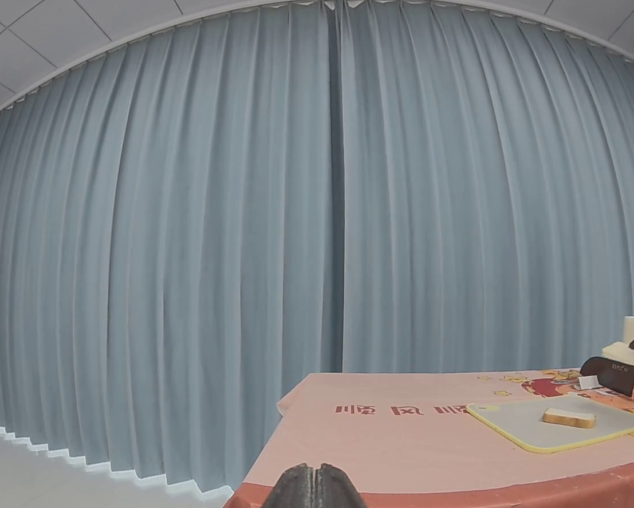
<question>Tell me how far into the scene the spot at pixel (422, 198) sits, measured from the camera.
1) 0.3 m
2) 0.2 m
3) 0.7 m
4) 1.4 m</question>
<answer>4) 1.4 m</answer>
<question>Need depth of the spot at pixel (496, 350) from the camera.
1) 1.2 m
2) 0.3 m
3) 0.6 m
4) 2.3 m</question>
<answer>1) 1.2 m</answer>
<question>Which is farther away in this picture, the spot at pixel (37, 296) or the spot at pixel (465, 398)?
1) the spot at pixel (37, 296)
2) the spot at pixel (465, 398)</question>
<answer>1) the spot at pixel (37, 296)</answer>
